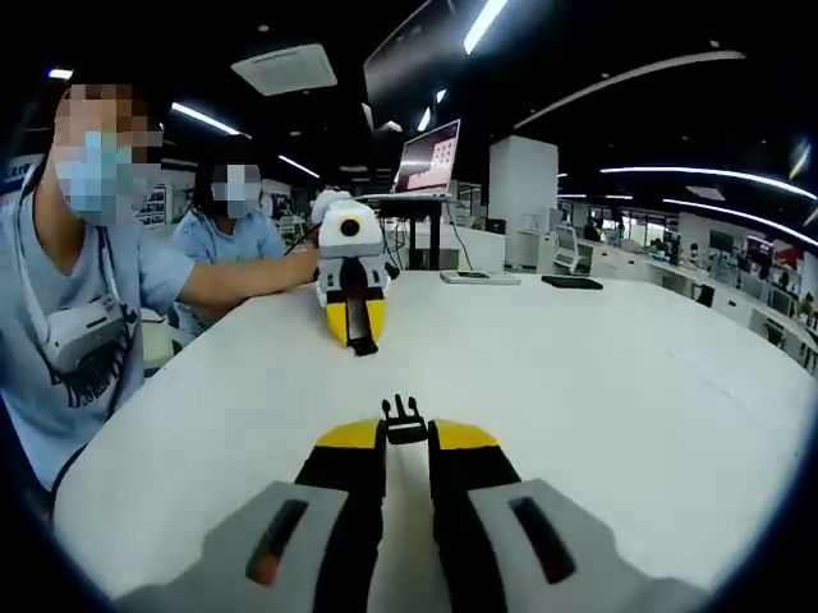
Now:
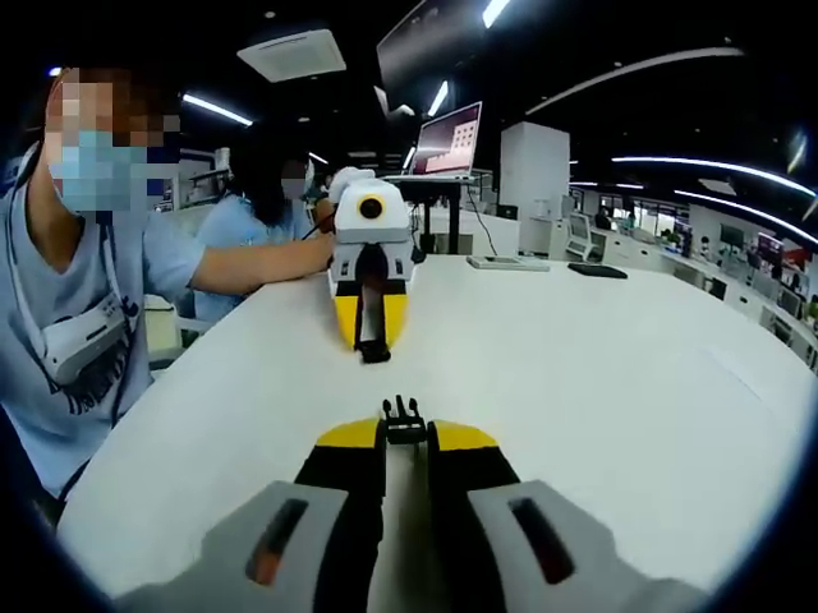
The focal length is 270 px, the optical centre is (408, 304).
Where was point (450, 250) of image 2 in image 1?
[430, 265]
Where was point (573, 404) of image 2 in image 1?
[515, 402]
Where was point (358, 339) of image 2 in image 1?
moved
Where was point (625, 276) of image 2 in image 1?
[601, 287]
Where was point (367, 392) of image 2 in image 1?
[331, 388]
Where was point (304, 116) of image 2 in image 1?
[296, 130]
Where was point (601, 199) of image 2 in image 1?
[590, 211]
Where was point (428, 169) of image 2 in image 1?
[410, 186]
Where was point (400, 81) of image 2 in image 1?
[385, 98]
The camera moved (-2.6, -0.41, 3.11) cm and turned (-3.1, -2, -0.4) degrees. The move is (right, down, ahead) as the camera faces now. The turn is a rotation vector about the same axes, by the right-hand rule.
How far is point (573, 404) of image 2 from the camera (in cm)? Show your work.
In image 1: (515, 402)
Lens distortion: too large to triangulate
Estimated depth ≈ 14.6 cm
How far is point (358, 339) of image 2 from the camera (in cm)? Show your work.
In image 1: it moved, so can't triangulate
Estimated depth ≈ 21.9 cm
